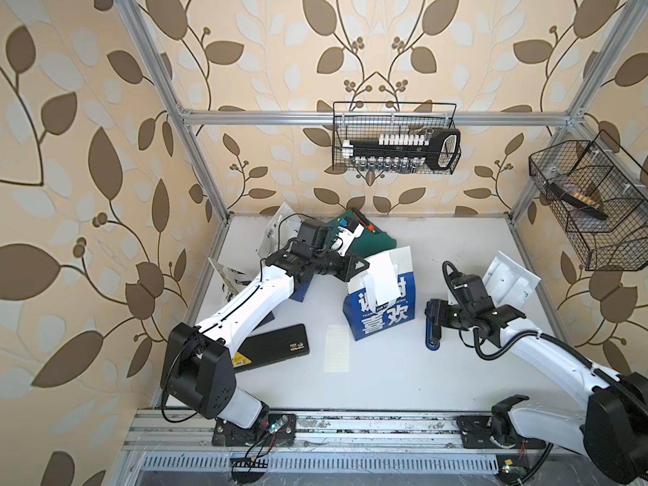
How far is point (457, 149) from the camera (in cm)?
85.5
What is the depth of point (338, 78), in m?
0.853
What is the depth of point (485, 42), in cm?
79.2
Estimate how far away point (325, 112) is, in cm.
91.7
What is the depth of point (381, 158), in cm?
86.9
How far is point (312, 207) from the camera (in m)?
1.231
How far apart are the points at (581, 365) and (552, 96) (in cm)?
79.1
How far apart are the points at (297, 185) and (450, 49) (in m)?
0.650
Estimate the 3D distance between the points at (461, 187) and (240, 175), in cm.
82.9
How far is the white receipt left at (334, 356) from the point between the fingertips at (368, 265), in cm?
29.7
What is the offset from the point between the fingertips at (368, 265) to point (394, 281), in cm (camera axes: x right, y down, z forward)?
7.2, 4.4, 2.4
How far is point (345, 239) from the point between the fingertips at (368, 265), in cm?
11.5
